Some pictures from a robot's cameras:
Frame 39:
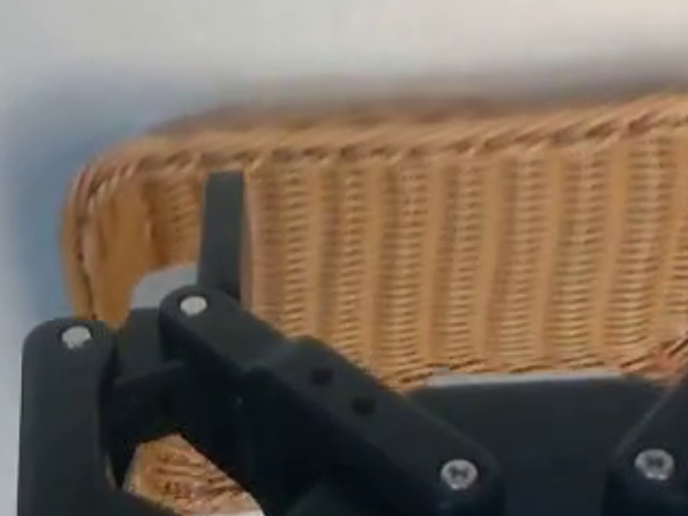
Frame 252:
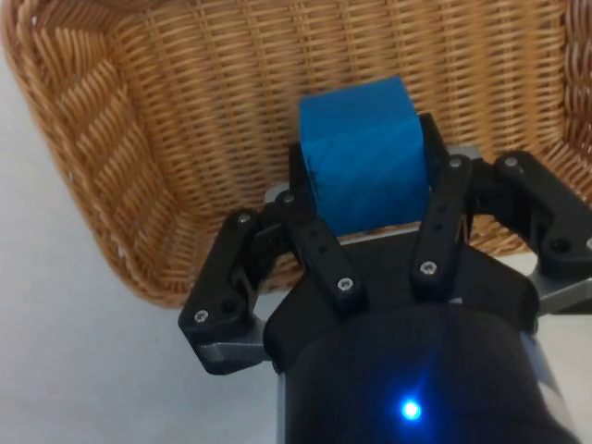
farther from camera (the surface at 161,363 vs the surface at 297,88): the surface at 161,363
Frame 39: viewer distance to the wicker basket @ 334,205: 53.2 centimeters
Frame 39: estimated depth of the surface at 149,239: 52.8 centimeters
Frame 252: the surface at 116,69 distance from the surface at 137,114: 2.7 centimeters
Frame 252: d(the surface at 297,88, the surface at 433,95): 7.6 centimeters
